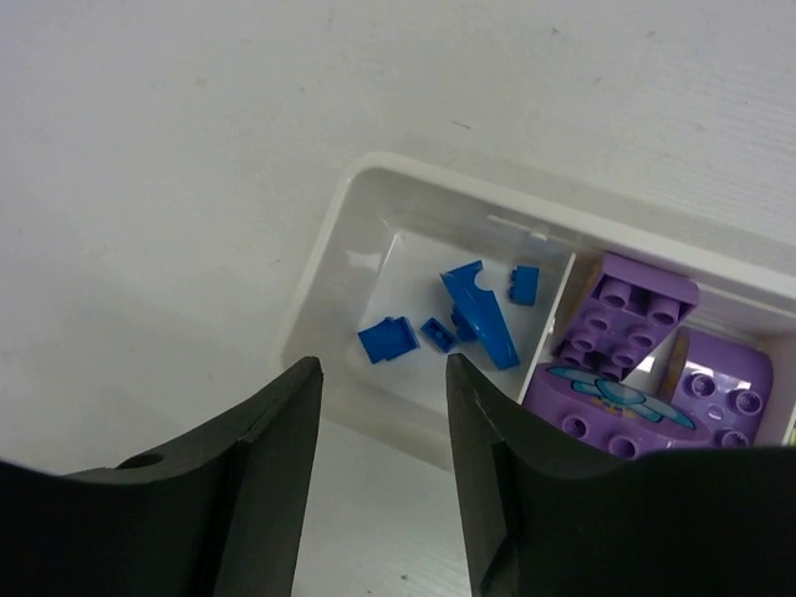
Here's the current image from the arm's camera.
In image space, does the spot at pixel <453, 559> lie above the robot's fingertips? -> No.
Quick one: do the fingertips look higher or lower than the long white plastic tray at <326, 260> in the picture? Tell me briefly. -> The fingertips are lower in the picture.
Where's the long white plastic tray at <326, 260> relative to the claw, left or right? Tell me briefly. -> Left.
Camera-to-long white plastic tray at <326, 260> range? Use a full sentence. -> The camera is 18.5 cm from the long white plastic tray at <326, 260>.
